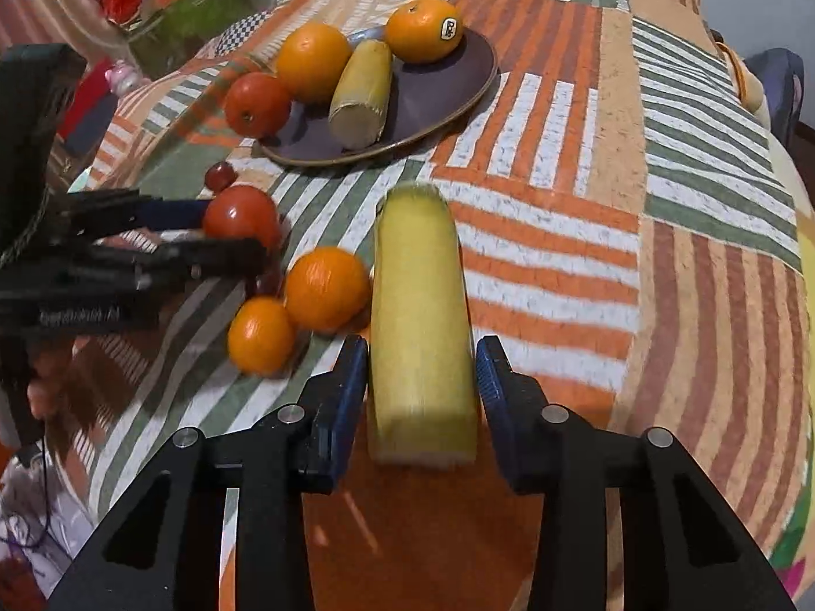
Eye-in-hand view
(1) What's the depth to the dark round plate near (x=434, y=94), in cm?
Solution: 23.4 centimetres
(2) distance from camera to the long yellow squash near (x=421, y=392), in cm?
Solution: 10.5 centimetres
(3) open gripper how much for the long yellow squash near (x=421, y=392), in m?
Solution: 0.035 metres
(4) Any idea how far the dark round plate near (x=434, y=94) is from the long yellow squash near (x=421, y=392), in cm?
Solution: 20.4 centimetres
